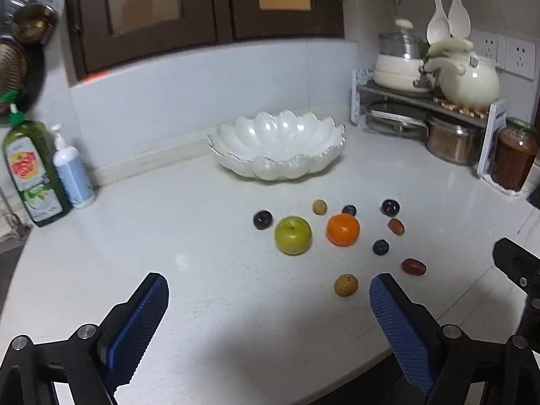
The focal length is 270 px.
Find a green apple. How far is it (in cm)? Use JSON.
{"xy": [292, 232], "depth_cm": 33.3}
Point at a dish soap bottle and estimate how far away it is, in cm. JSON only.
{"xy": [68, 162], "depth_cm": 43.9}
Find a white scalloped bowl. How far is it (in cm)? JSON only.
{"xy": [283, 146], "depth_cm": 63.9}
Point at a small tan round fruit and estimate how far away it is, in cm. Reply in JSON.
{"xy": [346, 284], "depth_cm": 28.1}
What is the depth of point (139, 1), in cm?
47.9
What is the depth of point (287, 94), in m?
0.69
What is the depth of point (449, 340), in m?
0.06
